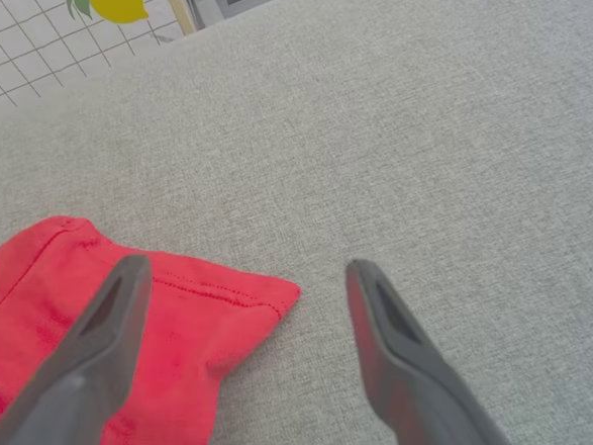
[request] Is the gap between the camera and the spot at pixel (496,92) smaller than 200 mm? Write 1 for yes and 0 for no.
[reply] 0
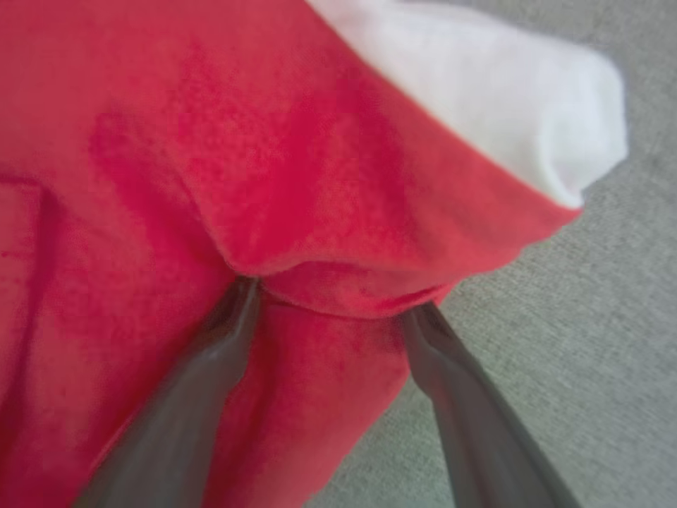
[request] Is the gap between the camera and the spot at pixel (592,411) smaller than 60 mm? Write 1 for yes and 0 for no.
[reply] 0
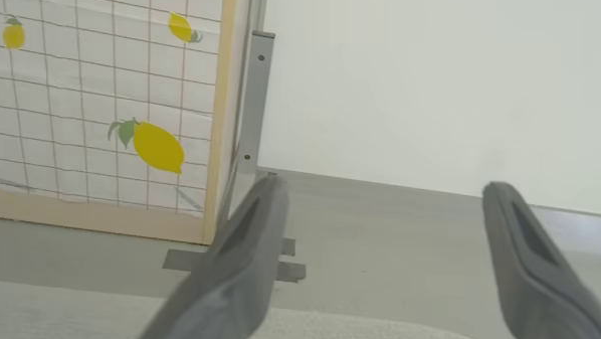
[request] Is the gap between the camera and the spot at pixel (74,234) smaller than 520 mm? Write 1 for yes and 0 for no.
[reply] 0
